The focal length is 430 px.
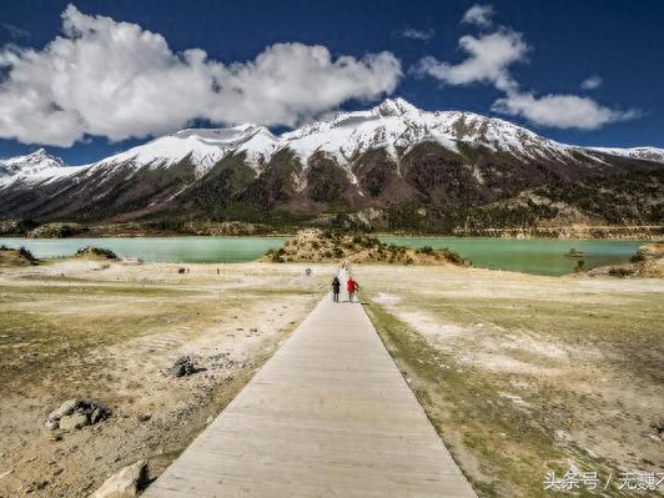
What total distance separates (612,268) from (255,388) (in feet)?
203

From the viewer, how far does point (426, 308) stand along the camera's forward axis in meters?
27.4

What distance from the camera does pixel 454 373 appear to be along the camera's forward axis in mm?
13773

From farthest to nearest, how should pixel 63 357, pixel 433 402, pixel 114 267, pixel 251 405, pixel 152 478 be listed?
pixel 114 267
pixel 63 357
pixel 433 402
pixel 251 405
pixel 152 478

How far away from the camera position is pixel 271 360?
13207 mm

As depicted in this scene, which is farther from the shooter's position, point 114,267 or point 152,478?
point 114,267

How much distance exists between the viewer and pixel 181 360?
14409mm

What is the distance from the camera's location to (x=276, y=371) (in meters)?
12.0

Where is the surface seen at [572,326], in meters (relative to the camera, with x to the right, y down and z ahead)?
(11.90, 3.87, 22.09)

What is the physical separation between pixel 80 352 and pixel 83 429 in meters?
6.90

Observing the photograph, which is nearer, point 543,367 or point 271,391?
point 271,391

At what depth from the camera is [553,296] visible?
116ft

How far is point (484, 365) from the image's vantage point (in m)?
15.0

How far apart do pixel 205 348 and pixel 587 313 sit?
2211 centimetres

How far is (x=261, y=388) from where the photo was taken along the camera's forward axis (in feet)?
34.3

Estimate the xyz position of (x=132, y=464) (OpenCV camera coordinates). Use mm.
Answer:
(-3385, 3672, 7059)

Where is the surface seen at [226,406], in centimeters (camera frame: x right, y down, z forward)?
(-250, 371, 994)

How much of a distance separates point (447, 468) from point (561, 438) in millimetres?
3832

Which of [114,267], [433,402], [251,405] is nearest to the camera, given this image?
[251,405]

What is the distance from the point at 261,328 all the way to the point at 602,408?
1375 cm

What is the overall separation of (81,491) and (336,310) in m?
18.2

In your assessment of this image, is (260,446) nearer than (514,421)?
Yes

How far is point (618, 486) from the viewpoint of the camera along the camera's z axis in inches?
300
